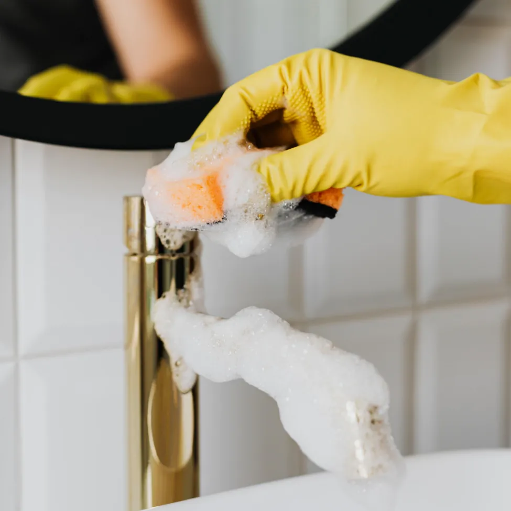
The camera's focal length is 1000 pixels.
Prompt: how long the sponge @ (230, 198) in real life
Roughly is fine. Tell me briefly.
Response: Around 4 inches, longest side.

